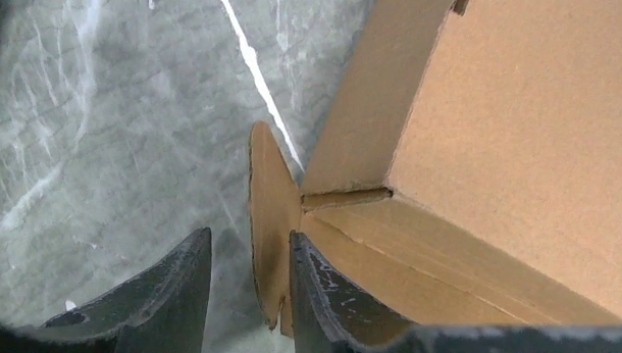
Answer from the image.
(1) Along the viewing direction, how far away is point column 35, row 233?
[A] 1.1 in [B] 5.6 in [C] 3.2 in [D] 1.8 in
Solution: B
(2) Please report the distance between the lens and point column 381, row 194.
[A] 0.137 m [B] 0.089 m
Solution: A
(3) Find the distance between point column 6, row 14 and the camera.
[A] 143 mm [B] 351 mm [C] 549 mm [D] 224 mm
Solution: A
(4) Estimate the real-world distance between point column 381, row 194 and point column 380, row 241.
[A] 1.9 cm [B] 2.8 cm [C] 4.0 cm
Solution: C
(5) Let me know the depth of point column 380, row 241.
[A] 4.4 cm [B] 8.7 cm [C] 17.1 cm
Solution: C
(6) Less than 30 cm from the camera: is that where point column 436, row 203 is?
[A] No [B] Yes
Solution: B
